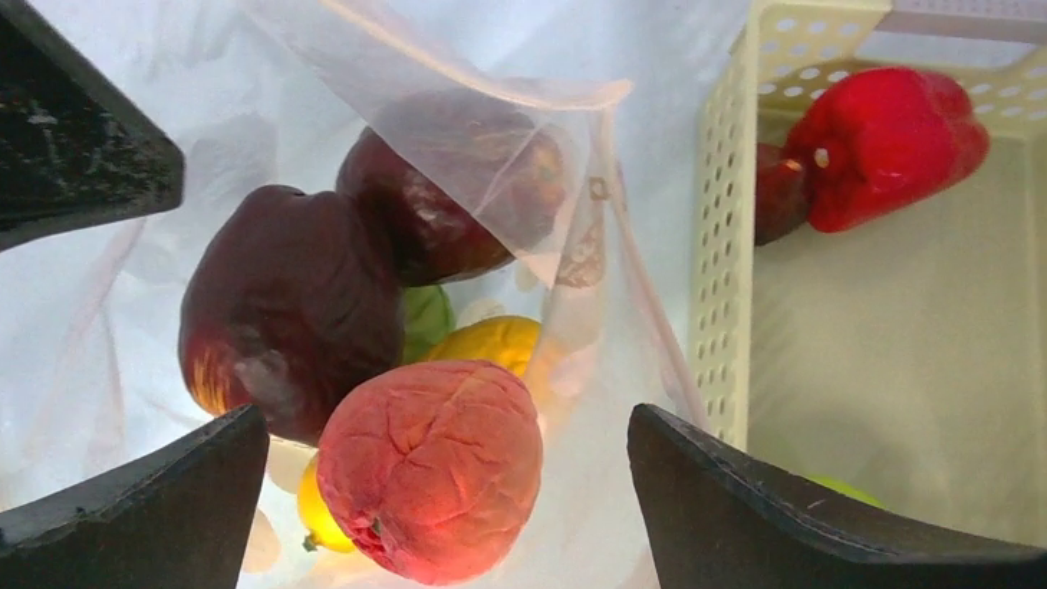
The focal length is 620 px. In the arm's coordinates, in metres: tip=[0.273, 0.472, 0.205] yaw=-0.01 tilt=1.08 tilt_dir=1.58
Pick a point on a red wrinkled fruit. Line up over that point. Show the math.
Red wrinkled fruit: pixel (431, 466)
Spot straight below the gripper: (447, 421)
Gap right in the picture ≈ -0.004 m
Gap up in the picture ≈ -0.011 m
Picture right, in the arm's axes = (cos(yaw), sin(yaw)) = (cos(-0.01), sin(-0.01)) = (1.000, -0.010)
Picture up, in the arm's axes = (-sin(yaw), cos(yaw)) = (0.010, 1.000)
Move = gap right × picture right + gap up × picture up = -0.004 × (1.000, -0.010) + (-0.011) × (0.010, 1.000) = (-0.004, -0.011) m
Target = tip + move = (0.273, 0.472) + (-0.004, -0.011) = (0.269, 0.461) m
Length of the move = √((-0.004)² + (-0.011)²) = 0.012 m
Lined up already (within 0.02 m)? 0.012 < 0.02, so yes
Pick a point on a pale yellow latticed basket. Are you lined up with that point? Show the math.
Pale yellow latticed basket: pixel (726, 286)
Spot straight below the gripper: (447, 421)
Gap right in the picture ≈ 0.125 m
Gap up in the picture ≈ 0.072 m
Picture right, in the arm's axes = (cos(yaw), sin(yaw)) = (cos(-0.01), sin(-0.01)) = (1.000, -0.010)
Picture up, in the arm's axes = (-sin(yaw), cos(yaw)) = (0.010, 1.000)
Move = gap right × picture right + gap up × picture up = 0.125 × (1.000, -0.010) + 0.072 × (0.010, 1.000) = (0.126, 0.071) m
Target = tip + move = (0.273, 0.472) + (0.126, 0.071) = (0.399, 0.543) m
Length of the move = √(0.126² + 0.071²) = 0.145 m
Lined up (within 0.02 m)? 0.145 ≥ 0.02, so no
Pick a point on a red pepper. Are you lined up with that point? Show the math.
Red pepper: pixel (883, 138)
Spot straight below the gripper: (447, 421)
Gap right in the picture ≈ 0.199 m
Gap up in the picture ≈ 0.139 m
Picture right, in the arm's axes = (cos(yaw), sin(yaw)) = (cos(-0.01), sin(-0.01)) = (1.000, -0.010)
Picture up, in the arm's axes = (-sin(yaw), cos(yaw)) = (0.010, 1.000)
Move = gap right × picture right + gap up × picture up = 0.199 × (1.000, -0.010) + 0.139 × (0.010, 1.000) = (0.200, 0.137) m
Target = tip + move = (0.273, 0.472) + (0.200, 0.137) = (0.473, 0.609) m
Length of the move = √(0.200² + 0.137²) = 0.242 m
Lined up (within 0.02 m)? 0.242 ≥ 0.02, so no
